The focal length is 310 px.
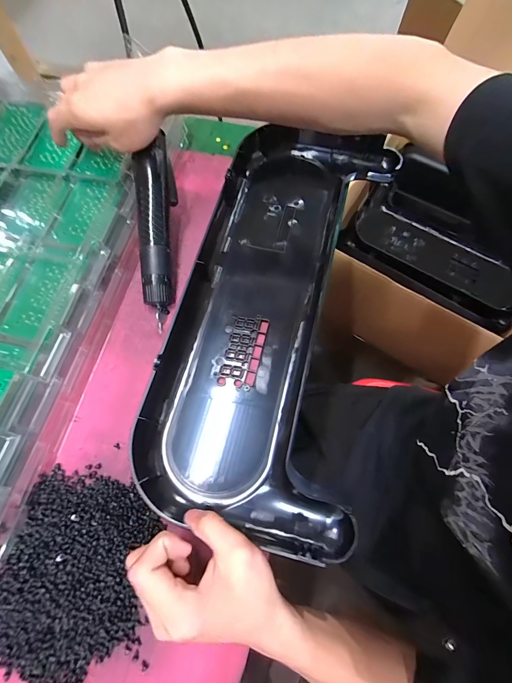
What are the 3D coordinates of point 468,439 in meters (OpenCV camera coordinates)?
(0.206, 0.096, 0.292)

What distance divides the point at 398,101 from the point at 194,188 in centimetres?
27.5

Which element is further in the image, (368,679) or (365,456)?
(365,456)

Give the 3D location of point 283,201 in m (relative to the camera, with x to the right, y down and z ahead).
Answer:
(0.038, -0.190, 0.429)

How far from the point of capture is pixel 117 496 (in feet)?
0.94

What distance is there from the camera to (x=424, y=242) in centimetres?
84.3

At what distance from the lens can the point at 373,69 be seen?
9.99 inches

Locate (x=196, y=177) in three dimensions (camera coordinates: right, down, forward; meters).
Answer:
(-0.085, -0.233, 0.454)

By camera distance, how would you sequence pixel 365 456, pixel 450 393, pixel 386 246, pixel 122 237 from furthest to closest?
pixel 386 246 > pixel 365 456 > pixel 122 237 > pixel 450 393

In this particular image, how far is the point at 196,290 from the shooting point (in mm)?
376

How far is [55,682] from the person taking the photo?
240 mm

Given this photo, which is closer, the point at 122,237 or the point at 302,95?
the point at 302,95

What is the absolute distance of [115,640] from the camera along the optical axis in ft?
0.81

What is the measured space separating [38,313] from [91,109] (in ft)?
0.67

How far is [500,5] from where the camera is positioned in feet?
2.26

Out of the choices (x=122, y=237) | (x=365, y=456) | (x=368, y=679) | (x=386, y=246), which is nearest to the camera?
(x=368, y=679)

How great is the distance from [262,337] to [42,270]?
0.25 m

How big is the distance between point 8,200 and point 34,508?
1.139 ft

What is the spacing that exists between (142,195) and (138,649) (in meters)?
0.42

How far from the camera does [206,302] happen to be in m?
0.37

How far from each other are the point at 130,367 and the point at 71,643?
23.4cm

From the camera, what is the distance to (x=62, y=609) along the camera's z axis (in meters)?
0.24
